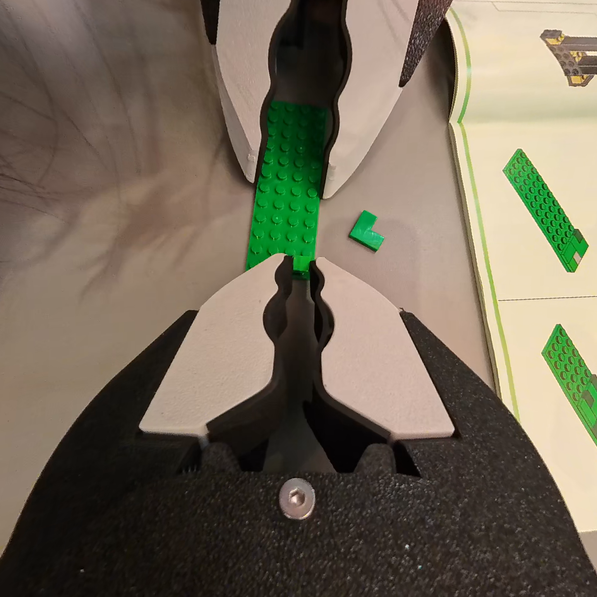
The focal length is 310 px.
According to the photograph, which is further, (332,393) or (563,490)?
(563,490)

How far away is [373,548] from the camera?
0.05 m

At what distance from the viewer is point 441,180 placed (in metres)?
0.16

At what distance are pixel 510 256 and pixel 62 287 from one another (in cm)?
21.7

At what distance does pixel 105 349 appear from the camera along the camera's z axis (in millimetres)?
141

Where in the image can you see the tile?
(300, 265)

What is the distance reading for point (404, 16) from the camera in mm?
110

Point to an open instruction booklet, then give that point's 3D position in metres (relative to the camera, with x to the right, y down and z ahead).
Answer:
[572, 233], at (0.142, -0.034, 0.158)

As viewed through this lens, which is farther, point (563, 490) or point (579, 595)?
point (563, 490)

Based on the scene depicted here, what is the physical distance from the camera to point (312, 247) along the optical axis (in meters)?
0.15

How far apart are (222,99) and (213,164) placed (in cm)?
3.5

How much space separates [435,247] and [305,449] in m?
0.11

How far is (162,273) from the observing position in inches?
5.84

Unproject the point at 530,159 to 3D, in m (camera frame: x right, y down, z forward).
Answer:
(0.127, -0.077, 0.165)

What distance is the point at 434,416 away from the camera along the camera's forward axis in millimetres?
67

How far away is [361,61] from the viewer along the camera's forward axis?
11.8 cm

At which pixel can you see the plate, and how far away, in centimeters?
(287, 213), 15.3 centimeters

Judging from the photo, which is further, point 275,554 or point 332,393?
point 332,393

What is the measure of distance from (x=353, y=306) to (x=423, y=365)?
0.03 metres

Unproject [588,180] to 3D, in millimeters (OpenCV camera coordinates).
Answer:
(157, -64, 164)
